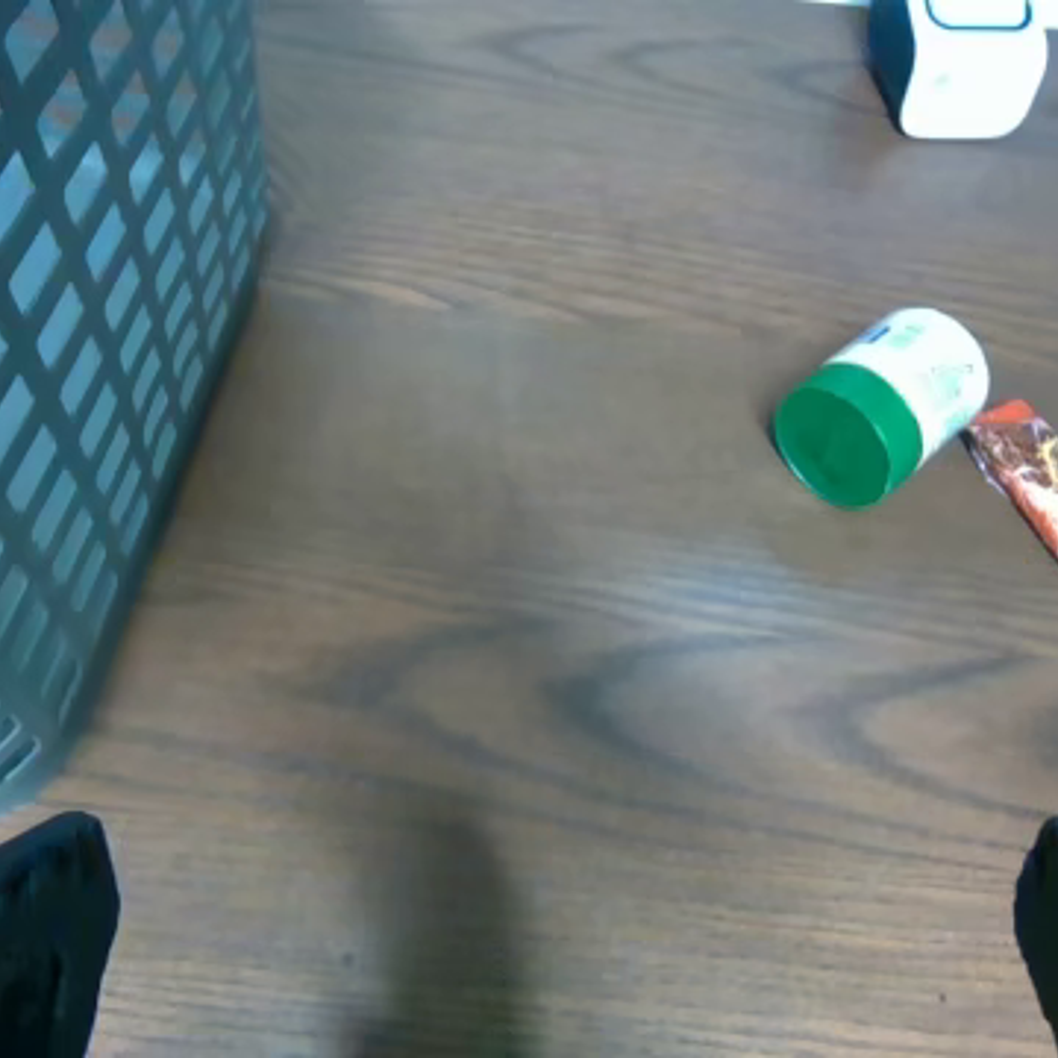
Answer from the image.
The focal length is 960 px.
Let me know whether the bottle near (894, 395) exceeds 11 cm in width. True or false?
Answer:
False.
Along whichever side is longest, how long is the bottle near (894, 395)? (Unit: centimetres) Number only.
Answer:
10.0
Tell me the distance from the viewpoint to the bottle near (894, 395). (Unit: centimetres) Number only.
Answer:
42.0
